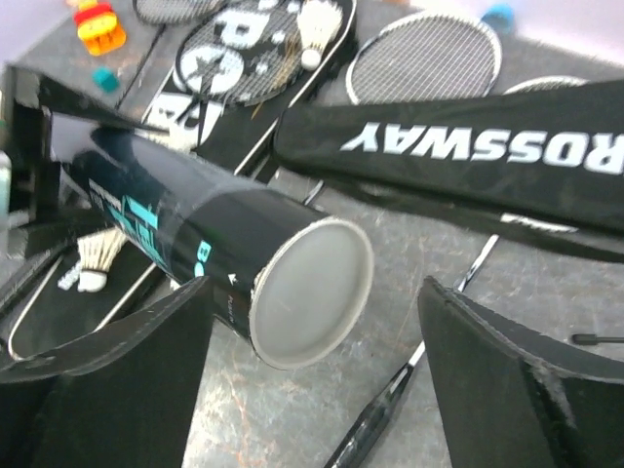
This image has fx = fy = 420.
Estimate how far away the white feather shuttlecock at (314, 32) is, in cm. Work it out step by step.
Physical size ≈ 5.4 cm
Edge pixels: (297, 23), (330, 41)
Apparent size = √((330 − 297)² + (41 − 23)²) = 38 px
Distance = focal length × physical size / apparent size = 420 × 5.4 / 38 = 59.7 cm
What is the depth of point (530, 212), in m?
0.468
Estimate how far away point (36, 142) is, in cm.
27.7
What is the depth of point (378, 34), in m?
0.633
